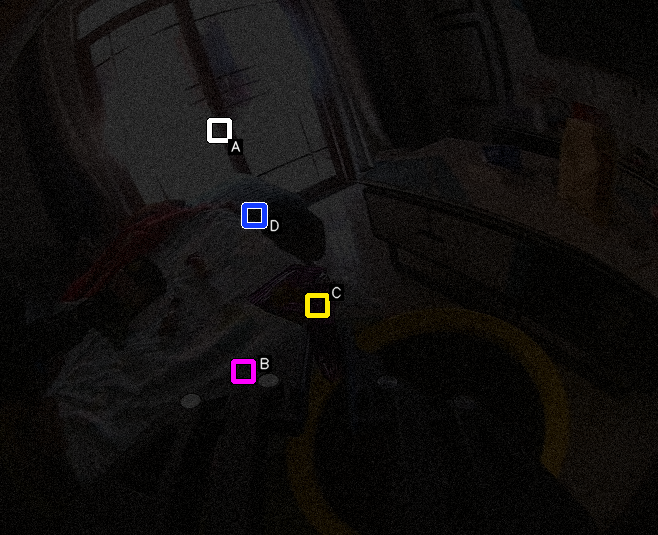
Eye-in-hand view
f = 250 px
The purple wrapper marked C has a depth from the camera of 109 mm.
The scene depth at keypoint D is 823 mm.
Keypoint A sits 1433 mm from the camera.
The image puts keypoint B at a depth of 205 mm.
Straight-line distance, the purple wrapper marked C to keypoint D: 781 mm.
